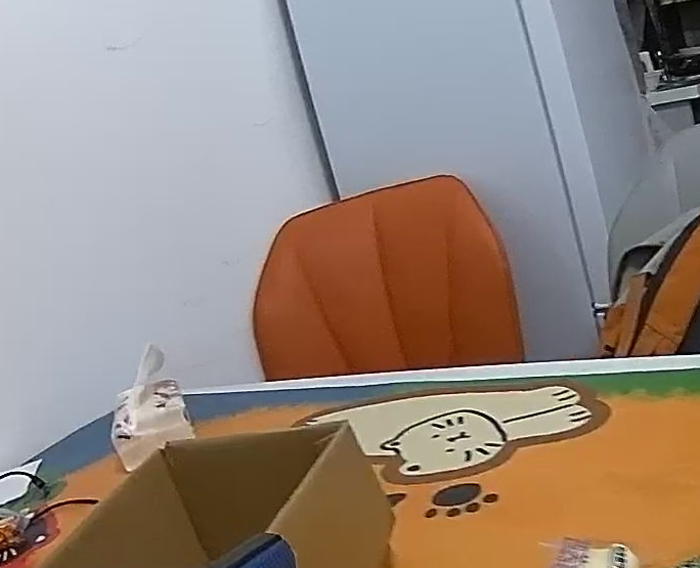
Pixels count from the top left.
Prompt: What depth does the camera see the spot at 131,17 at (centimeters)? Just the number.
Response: 124.9

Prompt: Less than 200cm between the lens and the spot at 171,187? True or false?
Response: true

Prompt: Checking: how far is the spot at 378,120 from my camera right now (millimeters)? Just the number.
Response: 1447

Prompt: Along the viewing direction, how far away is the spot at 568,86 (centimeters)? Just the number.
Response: 122.8

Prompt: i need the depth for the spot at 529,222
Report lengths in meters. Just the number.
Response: 1.338

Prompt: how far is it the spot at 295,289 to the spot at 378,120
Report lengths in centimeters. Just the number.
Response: 35.5

